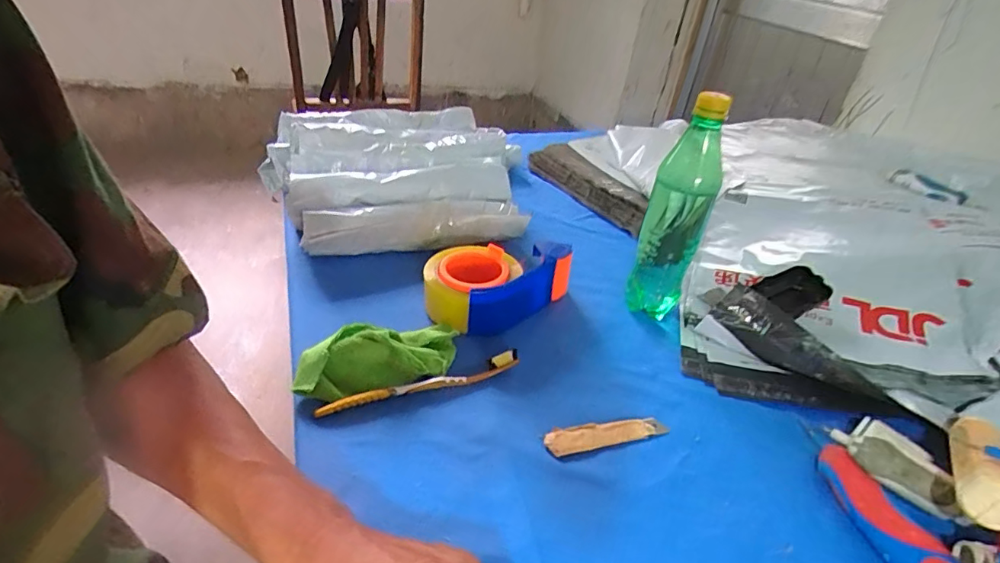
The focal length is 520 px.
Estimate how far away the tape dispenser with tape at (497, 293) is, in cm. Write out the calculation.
Edges: (424, 295), (568, 280)
Actual size parallel to the image plane ~ 15.9 cm
Size in the image = sqrt((568 - 424)**2 + (295 - 280)**2) = 145 px
Distance = focal length * actual size / size in the image = 520 * 15.9 / 145 = 57.0 cm
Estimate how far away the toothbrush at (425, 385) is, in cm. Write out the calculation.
Edges: (316, 418), (518, 359)
Actual size parallel to the image plane ~ 18.8 cm
Size in the image = sqrt((518 - 316)**2 + (418 - 359)**2) = 210 px
Distance = focal length * actual size / size in the image = 520 * 18.8 / 210 = 46.6 cm
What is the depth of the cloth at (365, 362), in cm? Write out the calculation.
Edges: (294, 373), (459, 334)
Actual size parallel to the image plane ~ 15.5 cm
Size in the image = sqrt((459 - 294)**2 + (373 - 334)**2) = 170 px
Distance = focal length * actual size / size in the image = 520 * 15.5 / 170 = 47.4 cm
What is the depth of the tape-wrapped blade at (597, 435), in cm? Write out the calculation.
Edges: (544, 446), (658, 421)
Actual size parallel to the image plane ~ 9.9 cm
Size in the image = sqrt((658 - 544)**2 + (446 - 421)**2) = 117 px
Distance = focal length * actual size / size in the image = 520 * 9.9 / 117 = 44.0 cm
